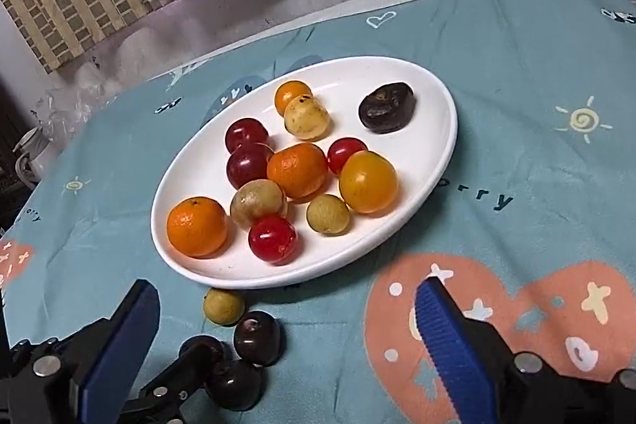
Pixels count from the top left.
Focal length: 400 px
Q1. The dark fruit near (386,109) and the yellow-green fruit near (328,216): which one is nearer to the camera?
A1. the yellow-green fruit

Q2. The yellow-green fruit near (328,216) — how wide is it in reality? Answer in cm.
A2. about 2.8cm

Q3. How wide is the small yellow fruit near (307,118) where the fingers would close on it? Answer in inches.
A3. about 1.6in

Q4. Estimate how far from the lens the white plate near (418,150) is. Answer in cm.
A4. about 27.9cm

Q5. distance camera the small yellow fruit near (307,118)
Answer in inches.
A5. about 13.0in

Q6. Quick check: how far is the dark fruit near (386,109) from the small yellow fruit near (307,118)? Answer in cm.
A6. about 6.8cm

